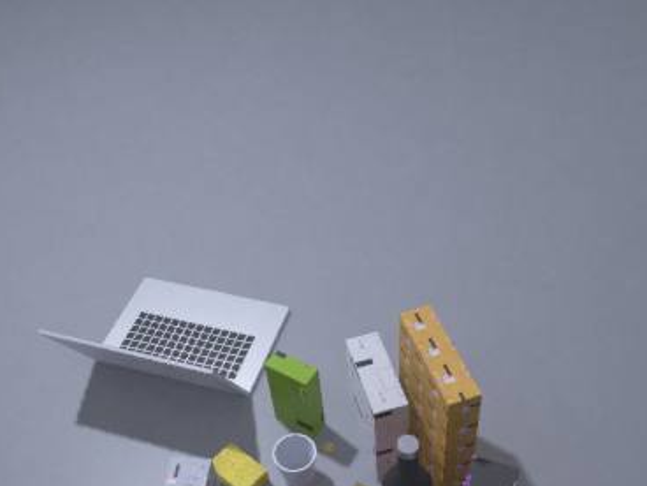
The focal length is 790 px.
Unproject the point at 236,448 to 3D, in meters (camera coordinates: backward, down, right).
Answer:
(-1.387, 0.366, -0.156)

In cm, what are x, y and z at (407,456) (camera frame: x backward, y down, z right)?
(-106.8, 29.4, 11.4)

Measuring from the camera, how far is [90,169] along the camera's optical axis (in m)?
2.06

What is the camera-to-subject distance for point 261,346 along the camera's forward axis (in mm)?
1586

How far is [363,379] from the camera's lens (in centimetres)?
126.3

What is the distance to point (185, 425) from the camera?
1476 millimetres

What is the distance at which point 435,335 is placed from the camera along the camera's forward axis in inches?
47.85

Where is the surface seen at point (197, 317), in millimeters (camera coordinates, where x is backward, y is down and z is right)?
(-1654, 159, -265)

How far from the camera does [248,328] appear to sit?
162.2 cm

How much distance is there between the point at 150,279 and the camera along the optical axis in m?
1.75

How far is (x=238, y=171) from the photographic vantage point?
6.600 ft

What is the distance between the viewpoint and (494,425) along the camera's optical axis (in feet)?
4.68
